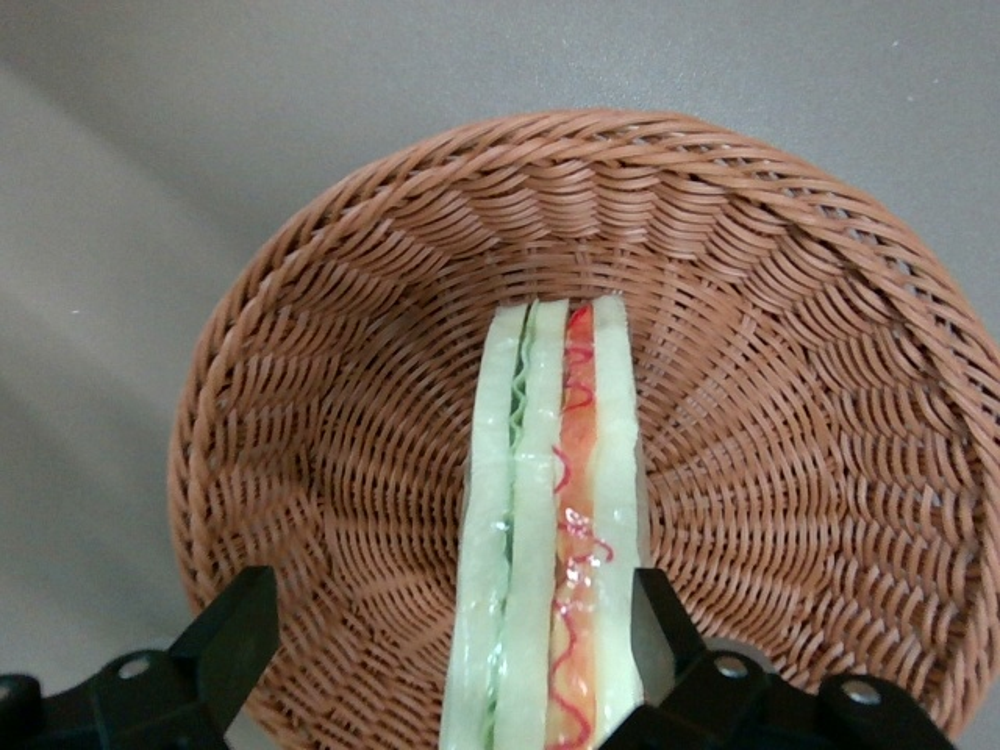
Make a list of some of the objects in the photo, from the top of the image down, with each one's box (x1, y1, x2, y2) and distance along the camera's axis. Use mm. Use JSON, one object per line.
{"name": "brown wicker basket", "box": [169, 111, 1000, 748], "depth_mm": 227}
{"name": "sandwich", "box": [439, 295, 645, 750], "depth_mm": 168}

